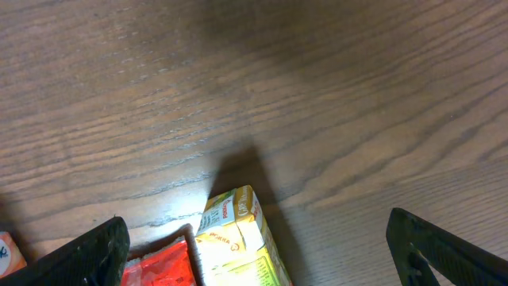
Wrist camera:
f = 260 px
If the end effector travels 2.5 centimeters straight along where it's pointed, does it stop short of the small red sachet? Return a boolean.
true
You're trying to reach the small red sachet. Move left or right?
left
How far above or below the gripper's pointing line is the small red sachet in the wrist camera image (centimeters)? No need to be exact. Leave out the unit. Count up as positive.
-9
